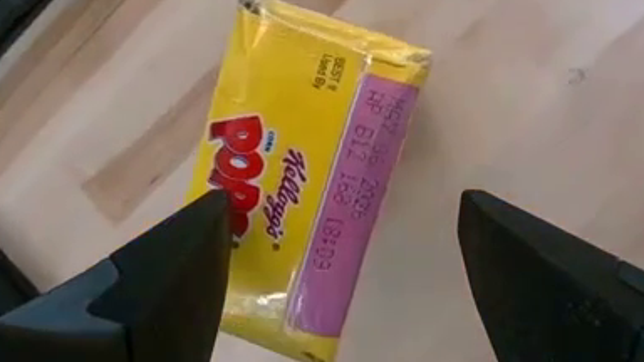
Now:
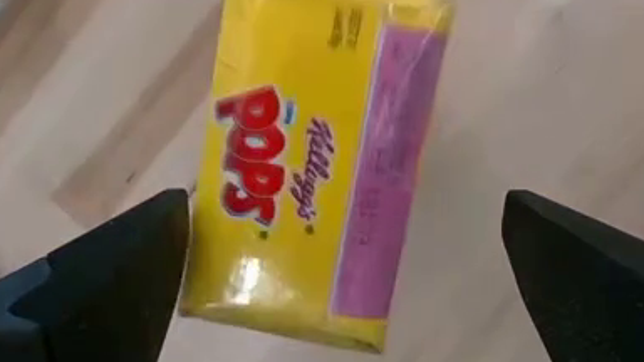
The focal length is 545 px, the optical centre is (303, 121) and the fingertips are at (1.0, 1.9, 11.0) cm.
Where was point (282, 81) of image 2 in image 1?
[267, 112]
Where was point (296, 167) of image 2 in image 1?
[270, 190]
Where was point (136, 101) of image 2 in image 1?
[168, 110]
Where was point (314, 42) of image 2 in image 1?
[299, 82]
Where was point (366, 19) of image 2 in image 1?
[347, 67]
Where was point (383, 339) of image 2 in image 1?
[333, 356]
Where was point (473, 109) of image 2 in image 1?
[480, 160]
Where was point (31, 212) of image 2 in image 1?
[61, 197]
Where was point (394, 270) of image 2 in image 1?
[350, 294]
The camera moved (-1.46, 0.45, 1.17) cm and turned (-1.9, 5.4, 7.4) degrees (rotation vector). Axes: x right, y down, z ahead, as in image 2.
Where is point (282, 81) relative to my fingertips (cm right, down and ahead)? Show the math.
Match in image 1: (267, 112)
Lens distortion: small
Without the rotation = (267, 112) rotated by (1.9, -5.4, -7.4) degrees = (213, 102)
Disparity in x = 213 - 282 = -69 px
Pixels from centre = 213 - 303 = -90 px
Depth = (focal length * move right - pixels from centre * move ahead) / disparity = (545 * (-1.46) - (-90) * 1.17) / (-69) = (-795.7 - (-105.3)) / (-69) = -690.4 / (-69) = 10.0 cm
Right of the camera = (x - centre x) * depth / focal length = (282 - 303) * 10.0 / 545 = -0.4 cm
Down from the camera = (y - centre y) * depth / focal length = (81 - 121) * 10.0 / 545 = -0.7 cm
From the fingertips = (right, down, depth) - fingertips = (-0.4, -0.7, 10.0) - (1.0, 1.9, 11.0) = (-1.4, -2.6, -1.0) cm
Between the fingers? no
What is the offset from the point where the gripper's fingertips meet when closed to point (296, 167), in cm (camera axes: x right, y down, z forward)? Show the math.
Match in image 1: (270, 190)
Lens distortion: small
Without the rotation = (270, 190) rotated by (1.9, -5.4, -7.4) degrees = (226, 179)
Disparity in x = 226 - 296 = -70 px
Pixels from centre = 226 - 303 = -77 px
Depth = (focal length * move right - pixels from centre * move ahead) / disparity = (545 * (-1.46) - (-77) * 1.17) / (-70) = (-795.7 - (-90.09)) / (-70) = -705.61 / (-70) = 10.1 cm
Right of the camera = (x - centre x) * depth / focal length = (296 - 303) * 10.1 / 545 = -0.1 cm
Down from the camera = (y - centre y) * depth / focal length = (167 - 121) * 10.1 / 545 = 0.9 cm
From the fingertips = (right, down, depth) - fingertips = (-0.1, 0.9, 10.1) - (1.0, 1.9, 11.0) = (-1.1, -1.0, -0.9) cm
Between the fingers? maybe
